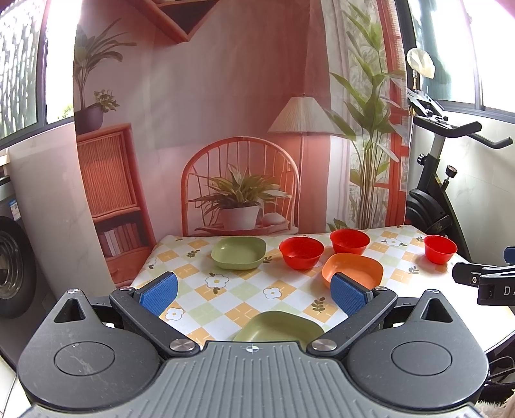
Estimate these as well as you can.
[request] If the camera pans left, will the orange plate at pixel (363, 270) drift toward the middle of the frame?
[reply] no
[request] A hand reaching in from which edge of the photo is more likely to knock the orange plate at pixel (363, 270), right or left?
[reply] right
